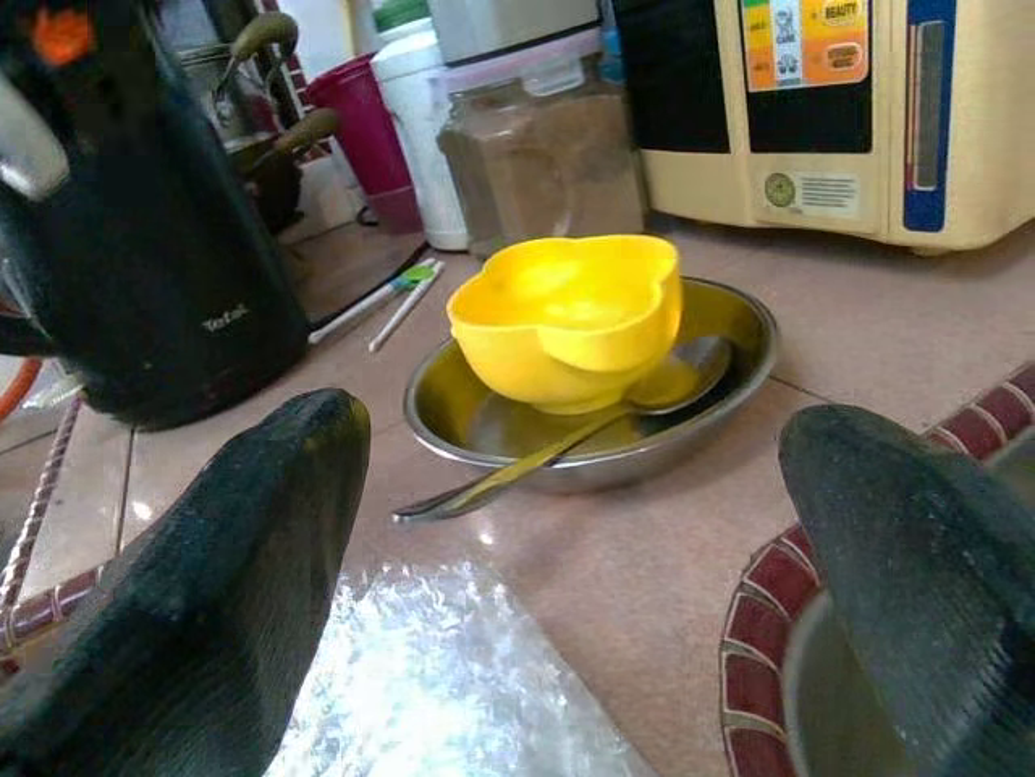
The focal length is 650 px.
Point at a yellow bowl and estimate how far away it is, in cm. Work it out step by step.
Location: (555, 340)
Endpoints: (454, 329), (678, 322)
Span in pixels = √((678 − 454)² + (329 − 322)²) = 224 px
Physical span ≈ 9.0 cm
Depth = focal length × physical span ÷ span in pixels = 650 × 9.0 ÷ 224 = 26.1 cm
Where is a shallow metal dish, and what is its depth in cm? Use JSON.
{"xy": [482, 429], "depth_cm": 28.6}
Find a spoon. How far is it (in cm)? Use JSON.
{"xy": [696, 365], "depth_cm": 27.5}
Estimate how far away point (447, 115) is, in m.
0.42
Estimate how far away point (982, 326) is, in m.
0.27
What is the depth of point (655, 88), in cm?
39.2
